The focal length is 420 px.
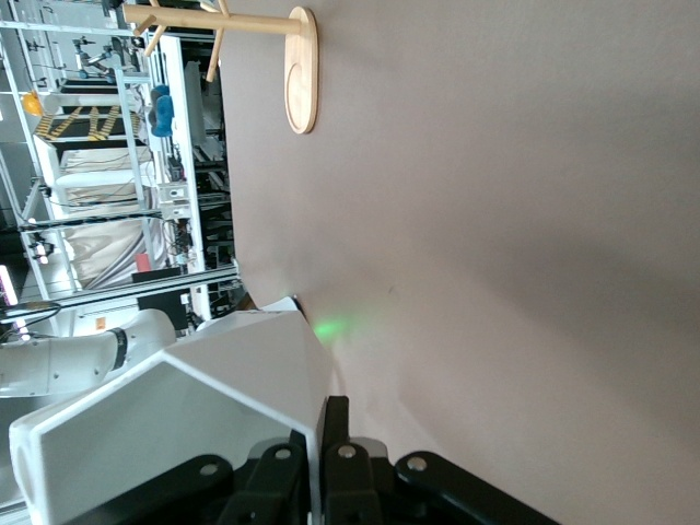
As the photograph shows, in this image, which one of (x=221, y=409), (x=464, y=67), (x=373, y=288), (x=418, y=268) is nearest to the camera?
(x=221, y=409)

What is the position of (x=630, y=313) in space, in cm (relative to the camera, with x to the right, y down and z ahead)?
(21.0, 3.7, 31.8)

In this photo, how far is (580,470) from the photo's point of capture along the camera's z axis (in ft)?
1.255

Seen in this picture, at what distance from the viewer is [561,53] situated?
1.111ft

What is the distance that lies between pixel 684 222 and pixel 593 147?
87 mm

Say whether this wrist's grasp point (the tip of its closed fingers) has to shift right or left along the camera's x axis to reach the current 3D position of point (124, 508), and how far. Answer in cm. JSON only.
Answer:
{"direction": "left", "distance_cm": 4.1}

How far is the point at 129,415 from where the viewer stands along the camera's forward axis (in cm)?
18.5

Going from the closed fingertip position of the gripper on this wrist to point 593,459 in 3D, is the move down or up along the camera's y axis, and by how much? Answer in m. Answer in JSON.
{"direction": "down", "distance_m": 0.112}

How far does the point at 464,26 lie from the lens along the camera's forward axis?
16.75 inches

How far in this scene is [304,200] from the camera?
0.894m

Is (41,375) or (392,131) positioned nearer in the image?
(392,131)

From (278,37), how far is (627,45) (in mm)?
756

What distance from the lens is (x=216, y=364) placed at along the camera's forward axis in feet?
0.568

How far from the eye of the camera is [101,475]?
0.176 metres

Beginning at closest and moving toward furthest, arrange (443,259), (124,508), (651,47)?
(124,508) → (651,47) → (443,259)

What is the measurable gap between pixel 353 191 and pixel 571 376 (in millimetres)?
434

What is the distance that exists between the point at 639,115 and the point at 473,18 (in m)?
0.202

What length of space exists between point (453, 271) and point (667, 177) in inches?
9.81

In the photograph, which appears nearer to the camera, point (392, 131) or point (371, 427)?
point (392, 131)

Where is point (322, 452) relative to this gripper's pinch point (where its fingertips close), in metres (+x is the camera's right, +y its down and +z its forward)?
(0.001, -0.003, -0.035)

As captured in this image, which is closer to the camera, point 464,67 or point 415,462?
point 415,462

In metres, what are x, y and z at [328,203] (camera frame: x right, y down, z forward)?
(-0.045, -0.112, 0.788)

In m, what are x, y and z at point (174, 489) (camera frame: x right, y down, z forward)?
(-0.043, 0.054, 0.100)

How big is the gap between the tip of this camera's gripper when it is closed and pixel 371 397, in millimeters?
626

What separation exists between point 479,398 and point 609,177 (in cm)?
28.9

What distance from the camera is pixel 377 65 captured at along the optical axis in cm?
57.6

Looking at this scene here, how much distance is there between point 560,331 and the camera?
1.247ft
